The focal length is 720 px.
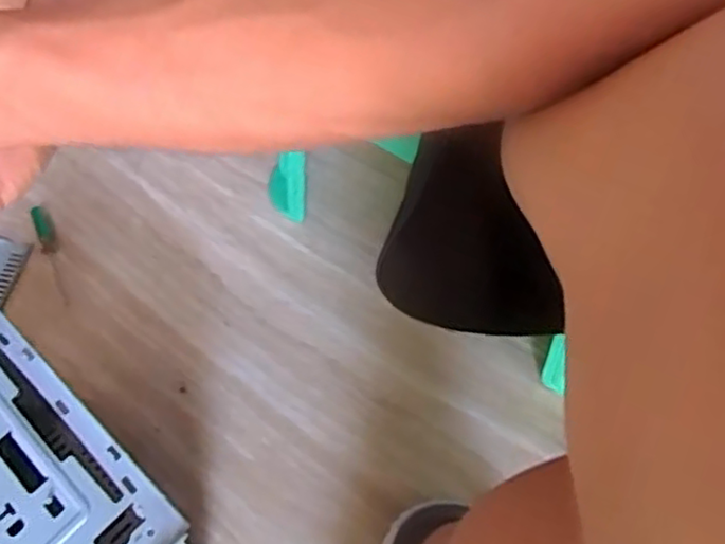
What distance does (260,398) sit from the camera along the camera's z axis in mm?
566

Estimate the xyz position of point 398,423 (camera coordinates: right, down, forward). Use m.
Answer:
(0.024, 0.110, 0.548)

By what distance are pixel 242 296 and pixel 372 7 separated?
0.434 meters

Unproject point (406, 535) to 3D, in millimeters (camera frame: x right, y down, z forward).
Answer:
(26, 161, 469)

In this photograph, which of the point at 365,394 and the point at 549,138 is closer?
the point at 549,138

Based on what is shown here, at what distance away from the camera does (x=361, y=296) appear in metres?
0.623

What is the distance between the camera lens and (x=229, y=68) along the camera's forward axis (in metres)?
0.223

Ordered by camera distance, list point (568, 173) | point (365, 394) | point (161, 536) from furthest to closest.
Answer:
point (365, 394)
point (161, 536)
point (568, 173)

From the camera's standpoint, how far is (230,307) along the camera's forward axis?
60.8 centimetres

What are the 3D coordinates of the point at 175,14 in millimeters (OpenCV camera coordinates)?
(-64, -87, 230)

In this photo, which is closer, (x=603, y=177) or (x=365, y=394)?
(x=603, y=177)

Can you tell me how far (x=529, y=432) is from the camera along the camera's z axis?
0.544m

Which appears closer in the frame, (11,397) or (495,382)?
(11,397)

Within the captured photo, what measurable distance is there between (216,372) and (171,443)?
0.064 metres

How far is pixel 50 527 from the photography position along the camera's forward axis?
0.361m

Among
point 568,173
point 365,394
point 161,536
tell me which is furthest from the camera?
point 365,394

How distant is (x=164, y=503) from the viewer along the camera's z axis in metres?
0.370

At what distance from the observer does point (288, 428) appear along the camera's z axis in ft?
1.816

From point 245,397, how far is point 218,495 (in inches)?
2.95

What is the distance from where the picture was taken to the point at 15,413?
0.390 meters

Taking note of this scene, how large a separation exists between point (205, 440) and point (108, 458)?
170 mm

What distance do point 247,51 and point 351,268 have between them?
42.6 centimetres

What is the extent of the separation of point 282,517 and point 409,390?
13.0 cm
